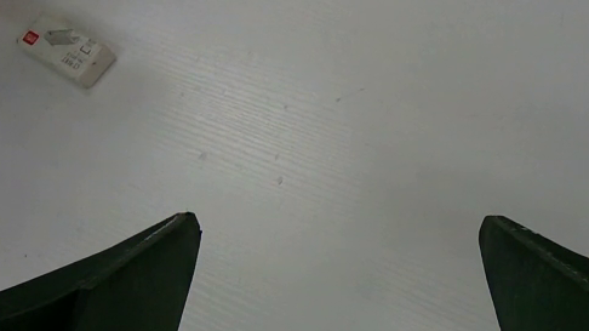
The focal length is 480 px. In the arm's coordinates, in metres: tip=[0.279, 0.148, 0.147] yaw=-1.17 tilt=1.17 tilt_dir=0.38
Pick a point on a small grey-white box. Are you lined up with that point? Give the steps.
Small grey-white box: at (51, 39)
Where the gripper would land if lowered vertically: (332, 267)
Gap right in the picture ~ -0.186 m
Gap up in the picture ~ 0.146 m
Picture right, in the arm's axes = (cos(yaw), sin(yaw)) = (cos(-1.17), sin(-1.17)) = (0.390, -0.921)
Picture up, in the arm's axes = (-sin(yaw), cos(yaw)) = (0.921, 0.390)
Move = gap right * picture right + gap up * picture up = -0.186 * (0.390, -0.921) + 0.146 * (0.921, 0.390) = (0.062, 0.228) m
New position = tip + move = (0.279, 0.148) + (0.062, 0.228) = (0.341, 0.376) m
Length of the move = sqrt(0.062**2 + 0.228**2) = 0.236 m
Lined up (within 0.02 m)? 0.236 >= 0.02, so no
